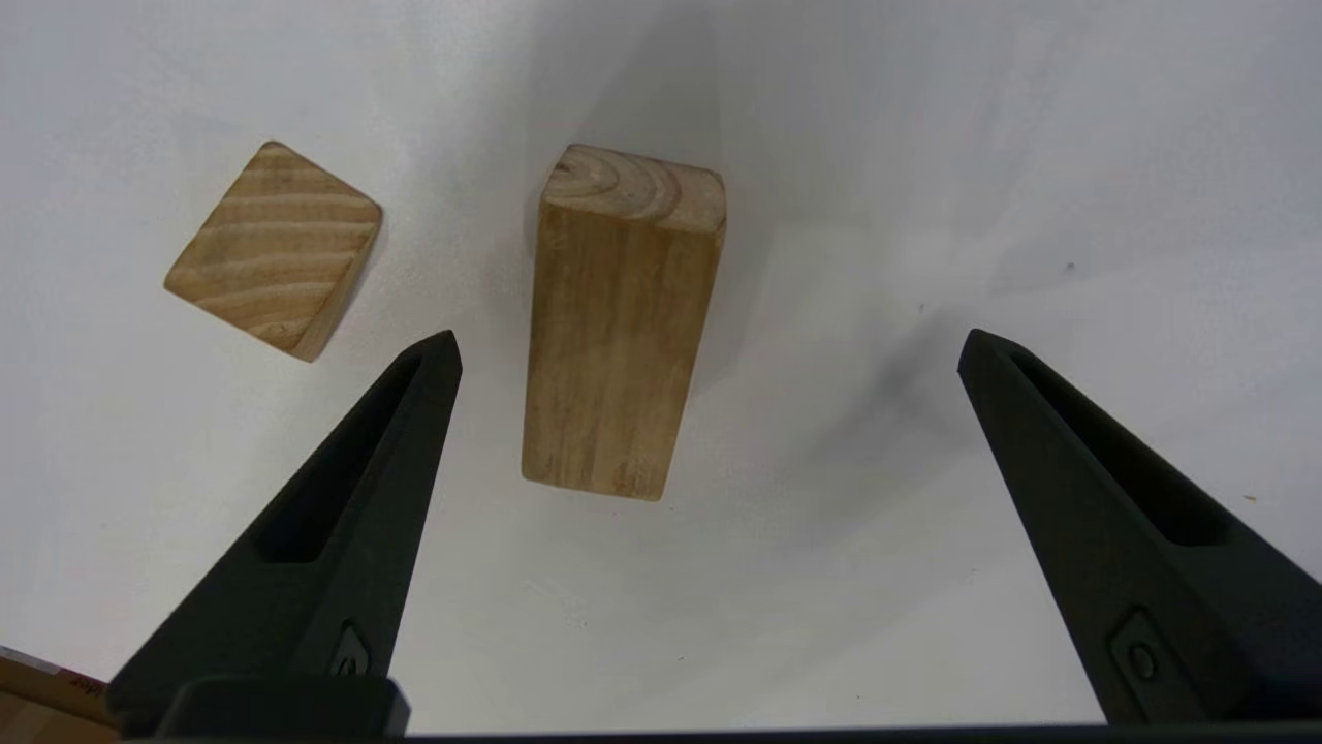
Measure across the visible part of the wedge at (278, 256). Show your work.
Physical span ~ 3.5 cm
Opposite edges: (235, 327), (329, 173)
Span in the image = sqrt((329 - 235)**2 + (327 - 173)**2) = 180 px
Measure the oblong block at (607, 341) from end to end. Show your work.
Physical span ~ 6.5 cm
Opposite edges: (578, 490), (644, 157)
Span in the image = sqrt((644 - 578)**2 + (490 - 157)**2) = 339 px
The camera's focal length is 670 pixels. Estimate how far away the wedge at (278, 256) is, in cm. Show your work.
Distance from the camera = focal length * physical span / span in the image = 670 * 3.5 / 180 = 13.0 cm
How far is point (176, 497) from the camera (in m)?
0.193
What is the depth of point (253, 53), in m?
0.121
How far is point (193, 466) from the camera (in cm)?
18.5
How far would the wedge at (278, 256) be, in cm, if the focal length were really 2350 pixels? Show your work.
Distance from the camera = focal length * physical span / span in the image = 2350 * 3.5 / 180 = 45.7 cm
